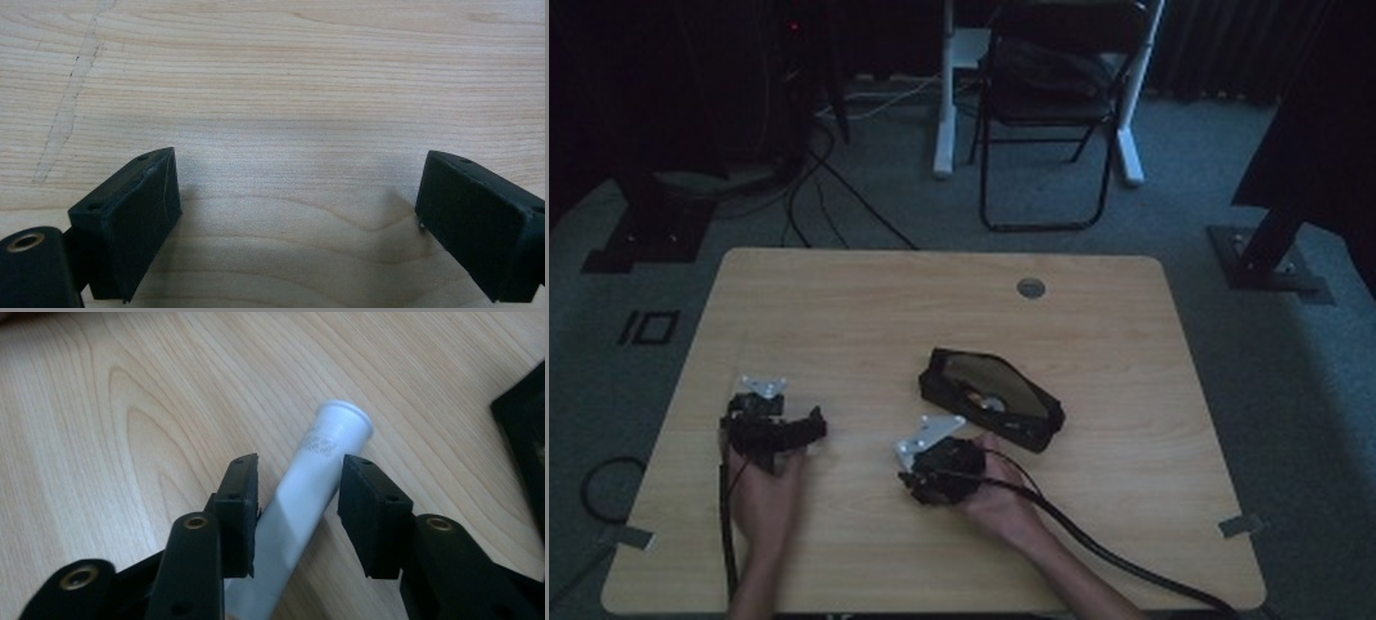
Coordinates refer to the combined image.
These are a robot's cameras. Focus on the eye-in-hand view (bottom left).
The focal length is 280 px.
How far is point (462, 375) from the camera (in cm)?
15.6
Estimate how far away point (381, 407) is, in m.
0.145
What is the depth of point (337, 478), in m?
0.096
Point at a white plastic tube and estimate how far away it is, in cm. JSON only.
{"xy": [334, 433], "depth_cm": 9.8}
